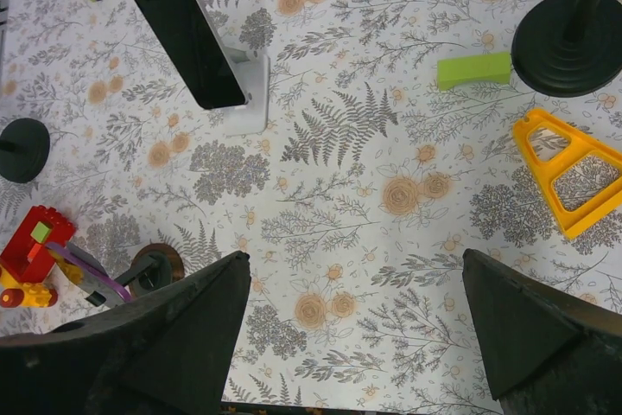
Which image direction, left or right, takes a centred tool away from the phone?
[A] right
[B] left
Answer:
[A] right
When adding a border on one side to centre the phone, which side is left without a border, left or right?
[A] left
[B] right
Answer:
[B] right
